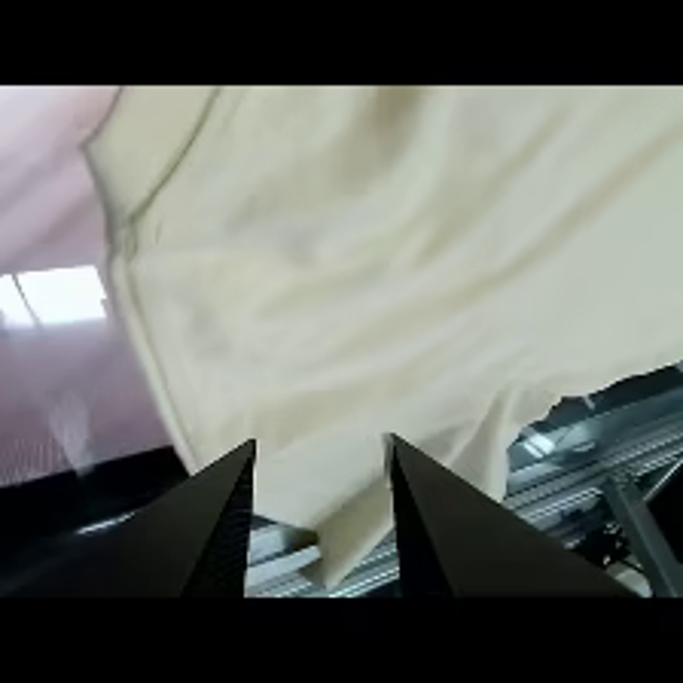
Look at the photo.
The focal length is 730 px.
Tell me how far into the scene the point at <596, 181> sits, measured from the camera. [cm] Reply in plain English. The depth of the point at <596, 181> is 30.4 cm.
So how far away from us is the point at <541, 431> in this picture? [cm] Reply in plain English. The depth of the point at <541, 431> is 50.8 cm.
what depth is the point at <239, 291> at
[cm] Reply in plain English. In this image, the depth of the point at <239, 291> is roughly 25.2 cm.
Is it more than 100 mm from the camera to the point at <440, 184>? Yes
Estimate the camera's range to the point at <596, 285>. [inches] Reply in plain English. The point at <596, 285> has a depth from the camera of 14.7 in.
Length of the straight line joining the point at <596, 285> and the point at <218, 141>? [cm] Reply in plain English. The 3D distance between the point at <596, 285> and the point at <218, 141> comes to 24.0 cm.
